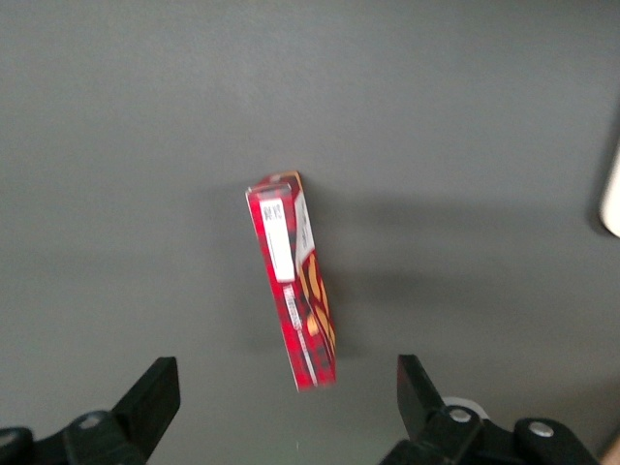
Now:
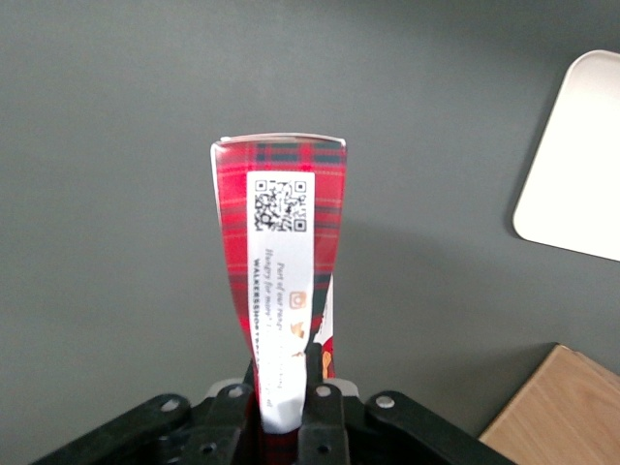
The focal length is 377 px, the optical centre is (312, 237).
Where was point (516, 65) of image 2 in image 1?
out of view
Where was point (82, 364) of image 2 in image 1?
hidden
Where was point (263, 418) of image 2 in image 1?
moved
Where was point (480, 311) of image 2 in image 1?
[563, 333]
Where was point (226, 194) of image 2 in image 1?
moved
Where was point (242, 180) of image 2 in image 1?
moved
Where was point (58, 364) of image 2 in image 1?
hidden
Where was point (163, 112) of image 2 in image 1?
[126, 143]
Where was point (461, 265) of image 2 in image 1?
[533, 280]
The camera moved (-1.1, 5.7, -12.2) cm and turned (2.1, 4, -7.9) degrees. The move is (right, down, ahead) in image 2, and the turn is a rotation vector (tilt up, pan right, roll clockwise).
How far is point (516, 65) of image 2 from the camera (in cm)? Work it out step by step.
In image 1: out of view, so can't triangulate
Depth ≈ 50.4 cm
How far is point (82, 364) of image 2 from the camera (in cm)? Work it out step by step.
In image 1: hidden, so can't triangulate
Depth ≈ 64.4 cm
